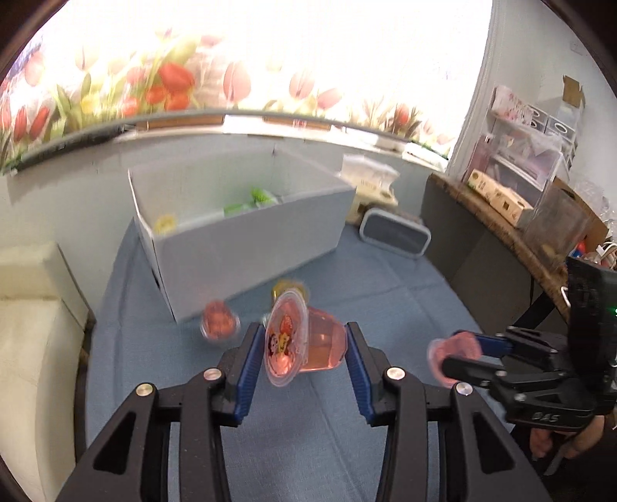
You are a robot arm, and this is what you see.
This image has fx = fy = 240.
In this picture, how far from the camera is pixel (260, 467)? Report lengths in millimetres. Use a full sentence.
The distance from the camera to pixel (260, 467) is 151 mm.

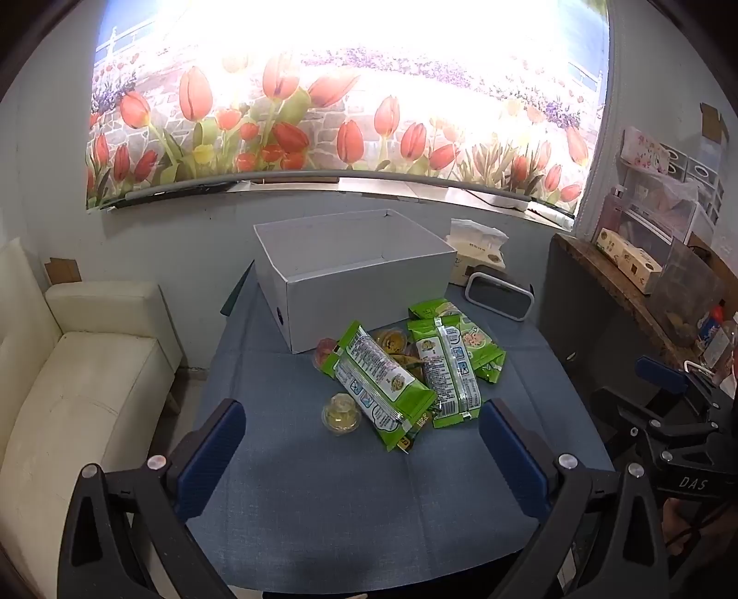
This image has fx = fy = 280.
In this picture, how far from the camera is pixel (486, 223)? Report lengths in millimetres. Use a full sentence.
The distance from the camera to pixel (486, 223) is 699 mm.

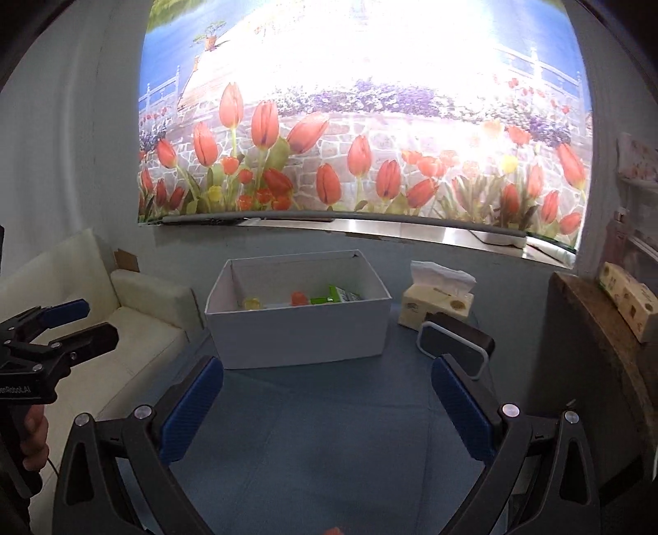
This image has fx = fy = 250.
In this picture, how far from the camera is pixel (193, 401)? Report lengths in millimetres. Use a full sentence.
The distance from the camera to pixel (193, 401) is 78 mm.

